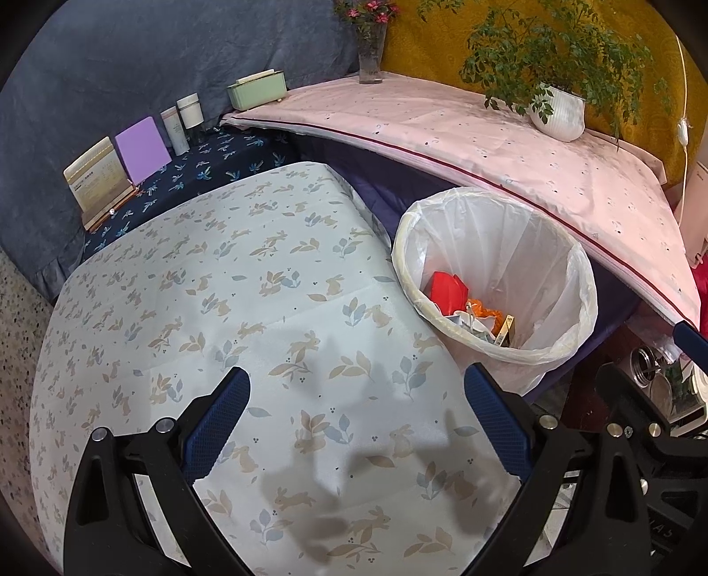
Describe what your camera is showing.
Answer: My dark gripper jaws are over a pale table covered in a rabbit and leaf print, with a lined bin beside it and a pink-covered surface holding plants behind.
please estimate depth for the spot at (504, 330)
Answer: Around 35.7 centimetres.
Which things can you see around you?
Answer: I can see a table with a patterned cover, a lined bin with rubbish in it, a potted plant, flowers in a vase, a green box, a purple item, a book-like item and two cups or bottles.
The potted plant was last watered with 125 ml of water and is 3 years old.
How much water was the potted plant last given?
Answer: 125 ml
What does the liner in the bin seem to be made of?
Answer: It seems to be made of thin, whitish plastic.
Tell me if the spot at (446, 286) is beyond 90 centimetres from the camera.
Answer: No
